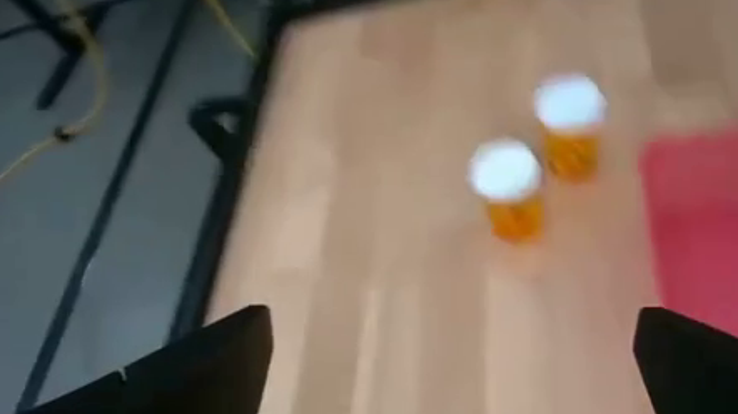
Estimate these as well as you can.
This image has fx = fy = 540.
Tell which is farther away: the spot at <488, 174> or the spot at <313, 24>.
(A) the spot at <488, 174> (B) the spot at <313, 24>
B
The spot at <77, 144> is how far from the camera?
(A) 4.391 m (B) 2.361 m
B
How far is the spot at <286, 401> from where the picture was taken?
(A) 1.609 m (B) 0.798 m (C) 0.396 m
C
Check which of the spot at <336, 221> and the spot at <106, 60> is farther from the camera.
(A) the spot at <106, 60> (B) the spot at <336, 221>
A
